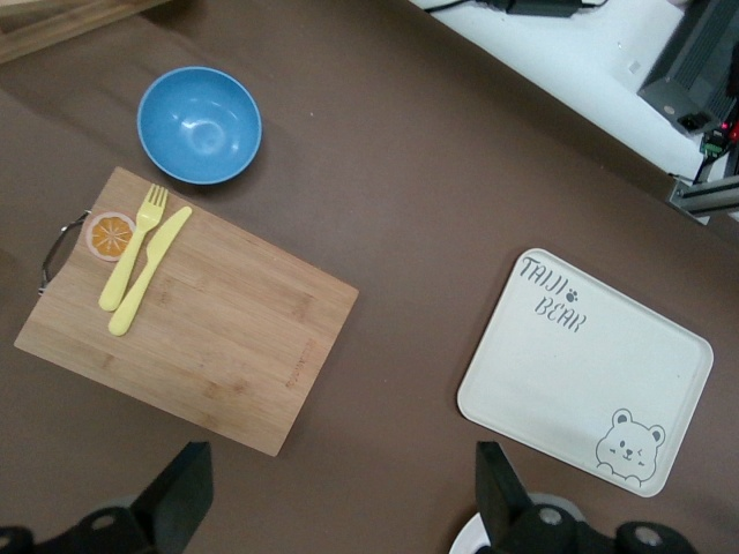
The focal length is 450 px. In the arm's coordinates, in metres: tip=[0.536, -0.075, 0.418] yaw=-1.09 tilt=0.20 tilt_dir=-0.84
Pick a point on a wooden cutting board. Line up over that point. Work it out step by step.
Wooden cutting board: at (224, 349)
Spot straight below the gripper: (304, 319)
Gap right in the image ~ -0.099 m
Gap up in the image ~ -0.032 m
Image right, in the arm's axes = (cos(yaw), sin(yaw)) = (cos(-1.09), sin(-1.09)) = (0.462, -0.887)
Image up, in the arm's axes = (-sin(yaw), cos(yaw)) = (0.887, 0.462)
Move = gap right * image right + gap up * image up = -0.099 * (0.462, -0.887) + (-0.032) * (0.887, 0.462) = (-0.074, 0.073) m
Goal = tip + move = (0.536, -0.075) + (-0.074, 0.073) = (0.462, -0.002) m
Length of the move = sqrt((-0.074)**2 + 0.073**2) = 0.104 m
Lined up to begin with (within 0.02 m)? 0.104 >= 0.02, so no
